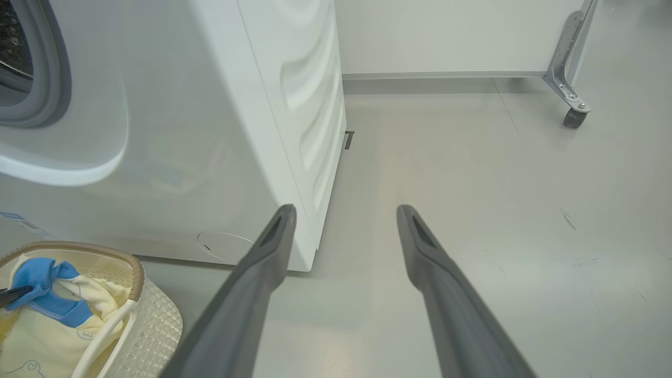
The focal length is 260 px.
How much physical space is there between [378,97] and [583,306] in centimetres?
68.9

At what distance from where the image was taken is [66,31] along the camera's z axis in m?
0.175

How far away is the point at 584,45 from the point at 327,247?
815mm

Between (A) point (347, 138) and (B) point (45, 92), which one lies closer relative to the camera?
(B) point (45, 92)

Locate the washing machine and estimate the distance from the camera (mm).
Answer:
[210, 132], 206 mm

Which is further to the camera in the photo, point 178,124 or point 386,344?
point 386,344

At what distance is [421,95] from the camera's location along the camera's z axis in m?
0.770

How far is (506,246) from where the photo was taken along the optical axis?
0.408 meters

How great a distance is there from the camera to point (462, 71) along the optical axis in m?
0.689

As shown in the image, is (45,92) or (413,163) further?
(413,163)

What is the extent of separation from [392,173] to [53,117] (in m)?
0.505

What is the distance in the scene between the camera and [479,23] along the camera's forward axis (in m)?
0.604

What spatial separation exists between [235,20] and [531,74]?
2.674ft

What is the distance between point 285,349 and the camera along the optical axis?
1.112ft

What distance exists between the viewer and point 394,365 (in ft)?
1.020

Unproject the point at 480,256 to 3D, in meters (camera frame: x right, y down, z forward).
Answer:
(0.229, 0.072, 0.400)

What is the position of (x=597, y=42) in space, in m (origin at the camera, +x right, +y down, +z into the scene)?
(1.022, -0.650, 0.930)

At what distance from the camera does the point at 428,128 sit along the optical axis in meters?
0.653
